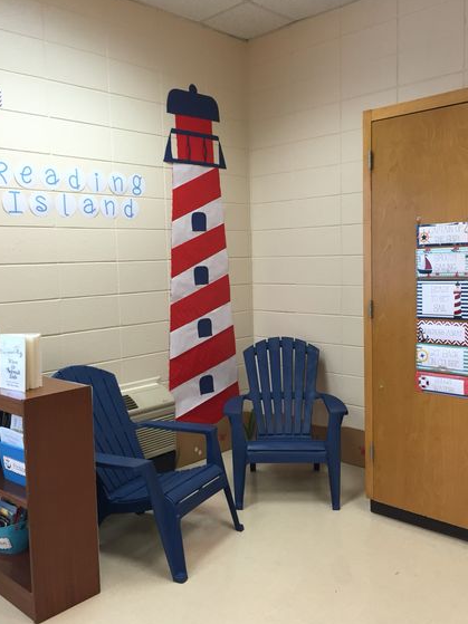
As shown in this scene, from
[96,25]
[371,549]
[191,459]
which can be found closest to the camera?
[371,549]

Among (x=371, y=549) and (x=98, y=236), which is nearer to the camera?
(x=371, y=549)

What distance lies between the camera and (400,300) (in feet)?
10.2

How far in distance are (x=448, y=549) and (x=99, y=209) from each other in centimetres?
265

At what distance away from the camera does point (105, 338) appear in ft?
11.9

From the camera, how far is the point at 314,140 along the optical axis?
4.07 m

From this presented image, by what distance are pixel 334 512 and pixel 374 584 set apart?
28.5 inches

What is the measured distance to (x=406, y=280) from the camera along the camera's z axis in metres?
3.07

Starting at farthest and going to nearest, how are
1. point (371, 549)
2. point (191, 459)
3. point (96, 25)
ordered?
point (191, 459) > point (96, 25) > point (371, 549)

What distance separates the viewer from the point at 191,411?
414 cm

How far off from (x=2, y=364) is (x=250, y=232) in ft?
7.79

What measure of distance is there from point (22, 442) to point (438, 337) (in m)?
2.02

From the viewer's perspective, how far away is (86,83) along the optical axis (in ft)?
11.4

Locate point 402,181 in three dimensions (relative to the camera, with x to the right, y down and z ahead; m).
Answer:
(0.87, -0.67, 3.05)

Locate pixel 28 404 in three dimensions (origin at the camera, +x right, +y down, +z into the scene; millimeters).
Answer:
(-831, 375, 2396)

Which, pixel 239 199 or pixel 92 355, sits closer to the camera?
pixel 92 355

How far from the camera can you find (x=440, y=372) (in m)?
2.99

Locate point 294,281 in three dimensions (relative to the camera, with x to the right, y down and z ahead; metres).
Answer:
(0.44, -0.22, 4.29)

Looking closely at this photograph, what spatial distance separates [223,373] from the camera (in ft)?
14.2

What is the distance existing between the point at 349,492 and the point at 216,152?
2455 mm

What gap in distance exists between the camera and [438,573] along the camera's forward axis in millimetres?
2728

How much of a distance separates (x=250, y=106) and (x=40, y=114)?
1.73m

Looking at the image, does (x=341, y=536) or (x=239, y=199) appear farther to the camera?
(x=239, y=199)
